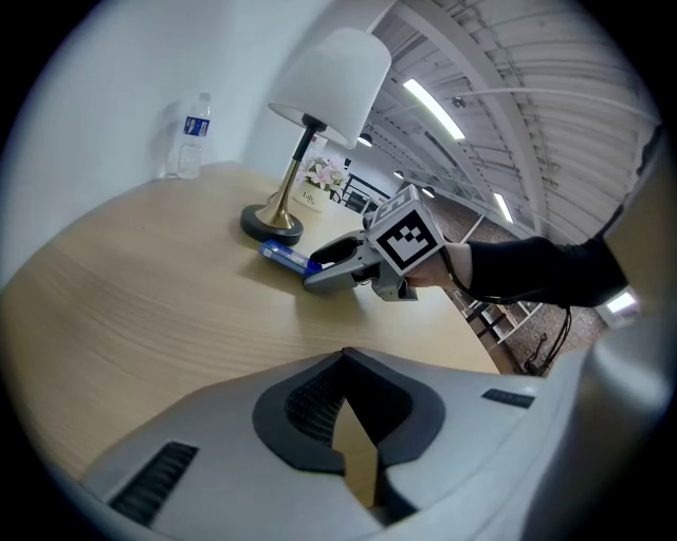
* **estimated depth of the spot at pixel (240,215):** 0.283 metres
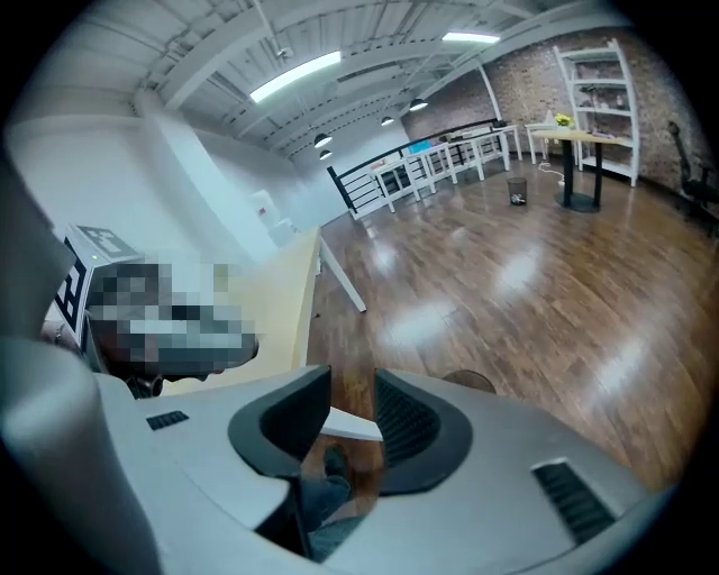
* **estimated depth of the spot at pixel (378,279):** 1.621 metres
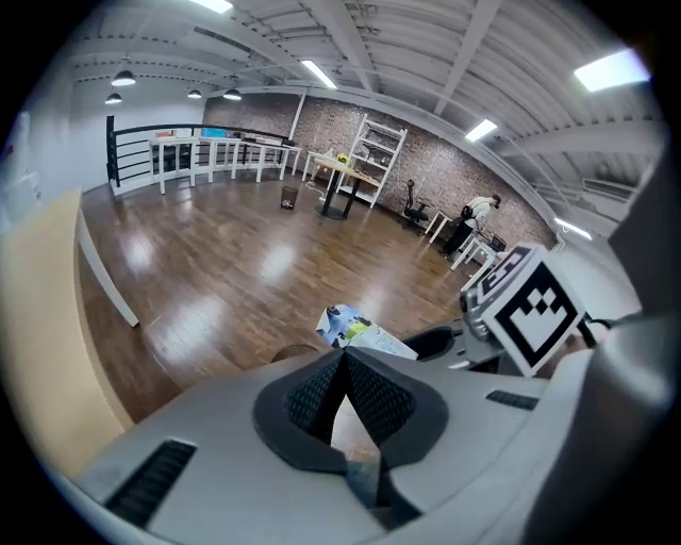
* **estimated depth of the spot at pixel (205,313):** 0.746 metres
